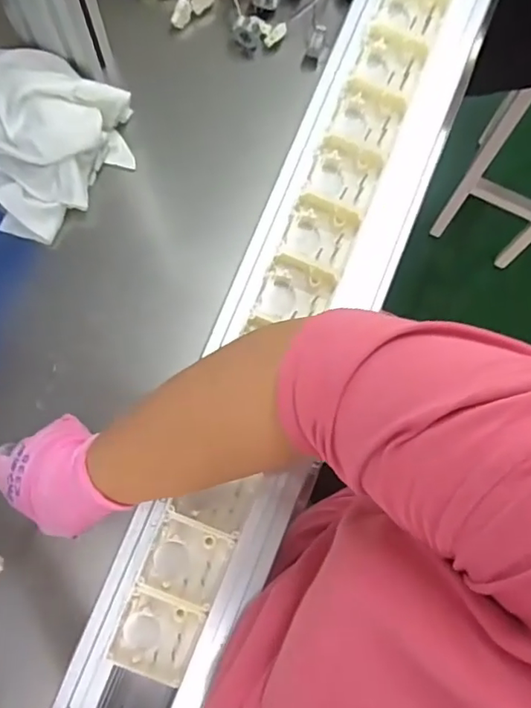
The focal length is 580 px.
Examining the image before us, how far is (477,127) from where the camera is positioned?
4.398 ft

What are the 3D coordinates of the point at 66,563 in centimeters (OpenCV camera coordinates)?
(-19.1, 20.1, 52.6)

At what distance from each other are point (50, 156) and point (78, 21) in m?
0.122

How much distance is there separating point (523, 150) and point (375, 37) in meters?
1.223

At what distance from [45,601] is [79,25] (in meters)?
0.539

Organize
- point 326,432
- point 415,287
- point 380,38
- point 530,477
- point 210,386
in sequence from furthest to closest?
point 415,287, point 380,38, point 210,386, point 326,432, point 530,477

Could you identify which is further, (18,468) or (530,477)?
(18,468)

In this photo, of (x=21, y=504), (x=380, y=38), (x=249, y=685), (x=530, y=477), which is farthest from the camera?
(x=380, y=38)

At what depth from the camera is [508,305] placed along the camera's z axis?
1.483 meters

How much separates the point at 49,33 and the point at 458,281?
3.700 ft

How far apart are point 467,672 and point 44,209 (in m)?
0.525

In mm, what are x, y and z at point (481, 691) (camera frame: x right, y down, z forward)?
(66, 103, 170)

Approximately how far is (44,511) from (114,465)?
0.279 ft

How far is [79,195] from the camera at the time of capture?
56.4 cm

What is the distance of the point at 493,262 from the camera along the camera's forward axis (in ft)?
4.763

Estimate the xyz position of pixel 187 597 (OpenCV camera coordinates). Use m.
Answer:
(-0.052, 0.165, 0.372)

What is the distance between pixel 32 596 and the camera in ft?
1.667

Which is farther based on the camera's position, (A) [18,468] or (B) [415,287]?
(B) [415,287]

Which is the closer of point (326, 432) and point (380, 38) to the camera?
point (326, 432)

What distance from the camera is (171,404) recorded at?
0.367 m

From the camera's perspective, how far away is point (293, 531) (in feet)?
1.263

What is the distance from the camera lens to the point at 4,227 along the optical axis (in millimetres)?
574

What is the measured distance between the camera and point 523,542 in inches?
6.80
